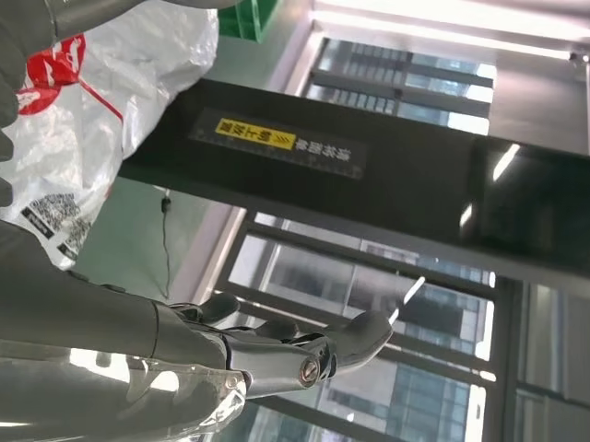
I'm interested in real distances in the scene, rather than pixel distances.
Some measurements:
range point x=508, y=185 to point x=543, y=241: 2.5in.
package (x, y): x=97, y=84
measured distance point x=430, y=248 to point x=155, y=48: 12.3in.
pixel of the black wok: Not in this picture.
